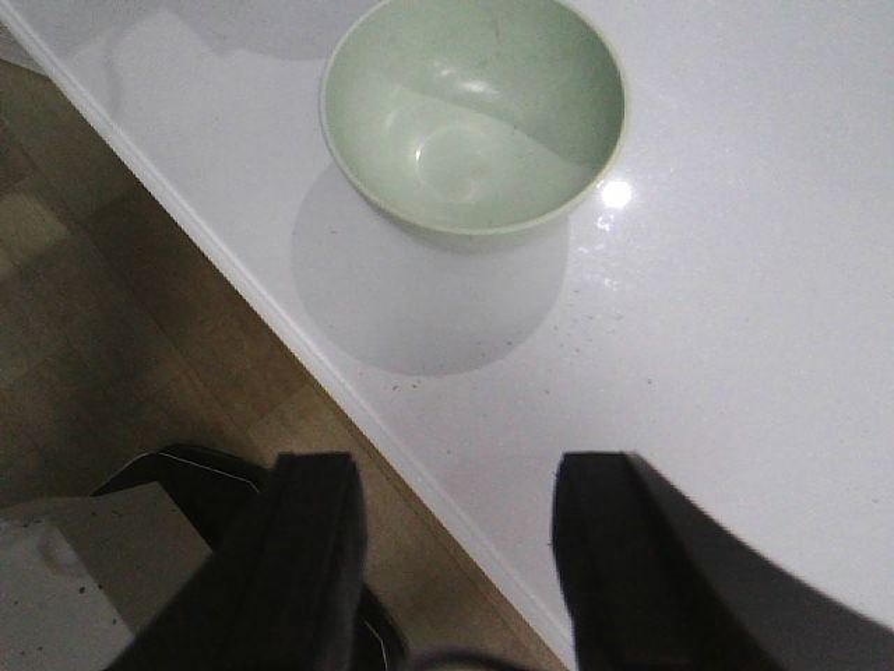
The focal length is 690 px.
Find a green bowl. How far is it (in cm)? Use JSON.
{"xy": [472, 112], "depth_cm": 36.0}
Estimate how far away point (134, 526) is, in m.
0.752
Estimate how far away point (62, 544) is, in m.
0.636
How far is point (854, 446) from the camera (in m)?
0.307
